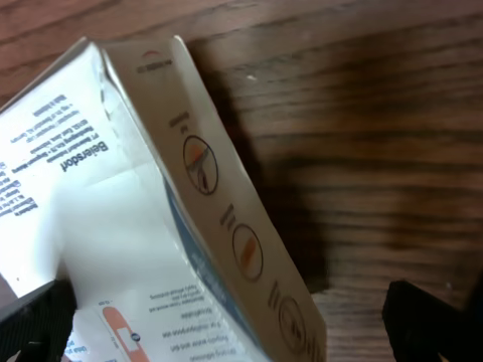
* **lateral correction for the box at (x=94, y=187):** left
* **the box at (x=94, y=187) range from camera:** 8 cm
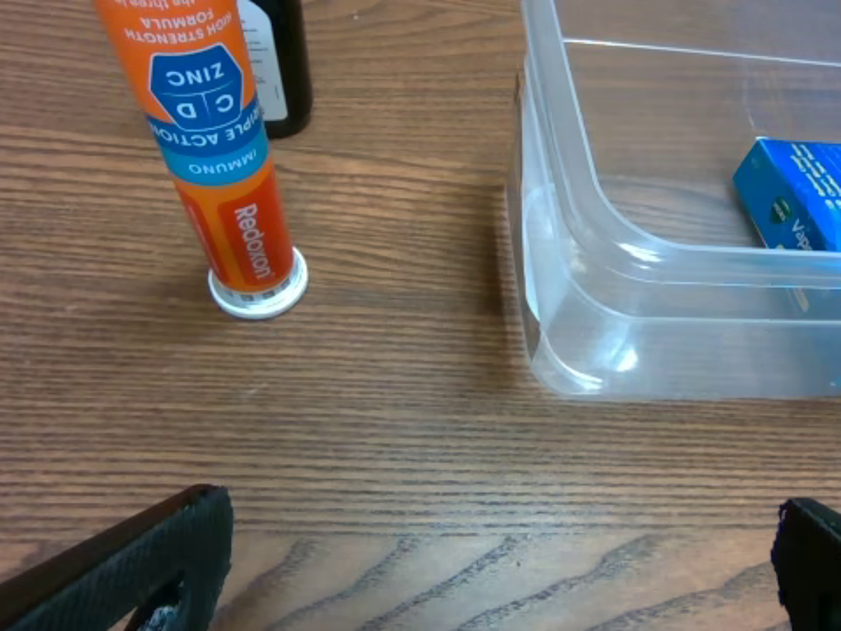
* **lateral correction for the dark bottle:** left
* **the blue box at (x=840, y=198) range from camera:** 24 cm
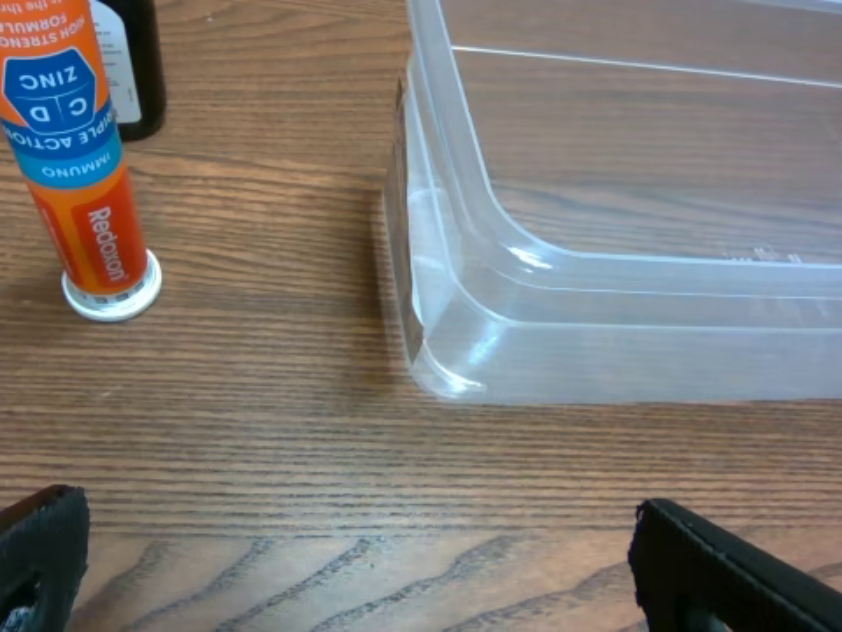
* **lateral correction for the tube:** left
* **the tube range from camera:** 12 cm
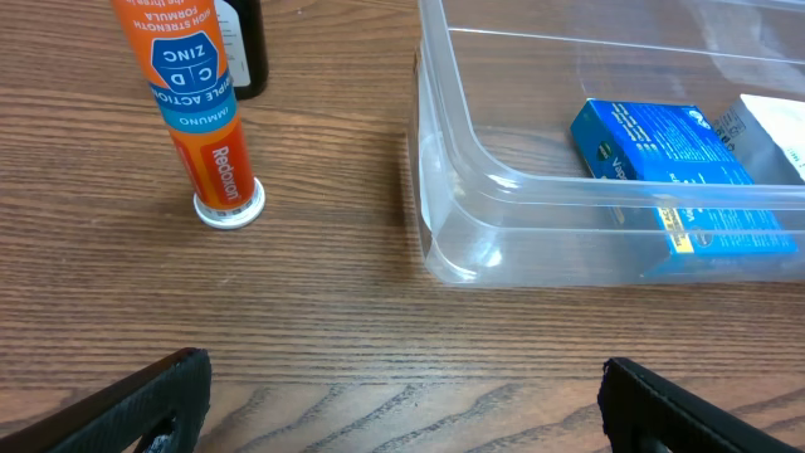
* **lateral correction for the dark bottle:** left
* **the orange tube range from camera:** 12 cm
